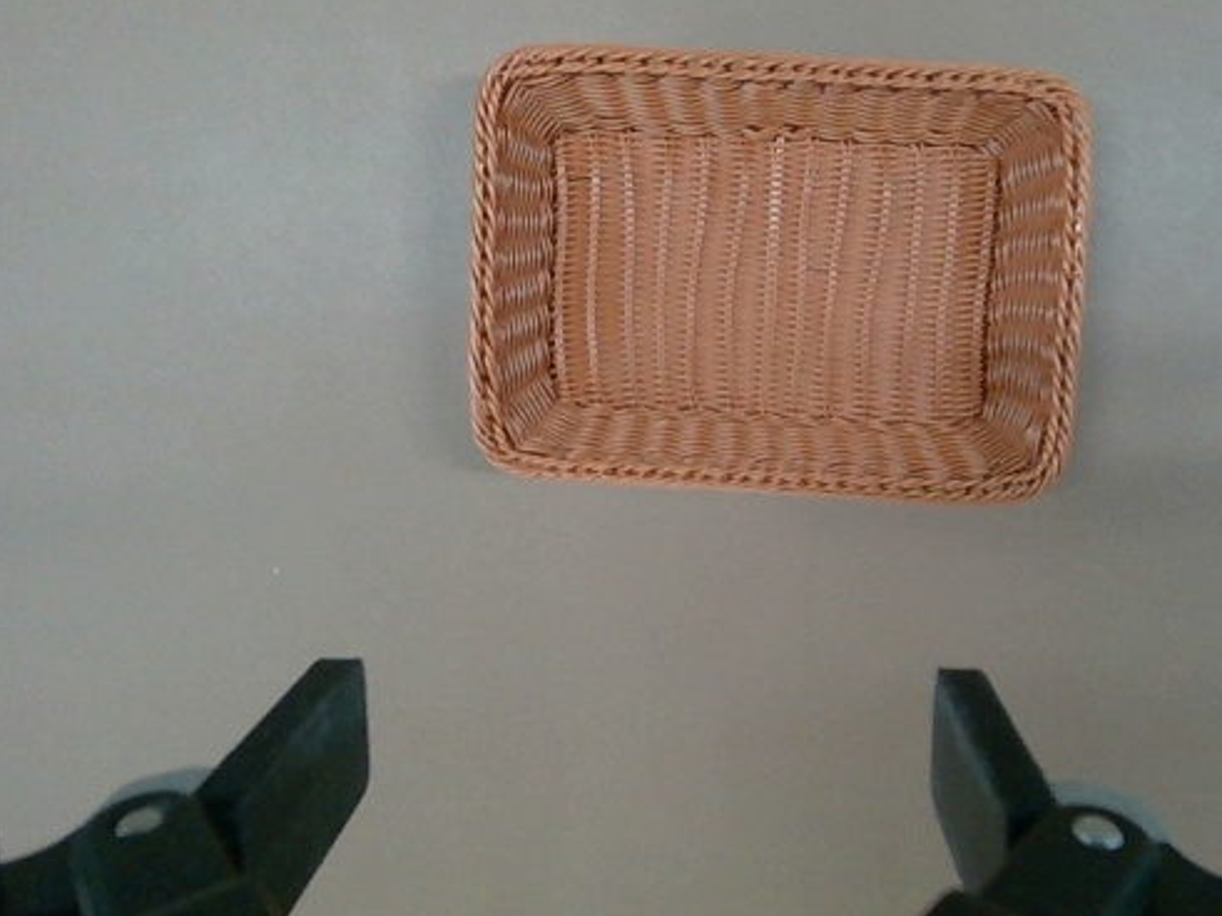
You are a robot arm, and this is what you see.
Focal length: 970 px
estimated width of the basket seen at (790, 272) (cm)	24.1
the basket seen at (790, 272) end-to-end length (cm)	34.2
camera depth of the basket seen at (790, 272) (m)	0.599
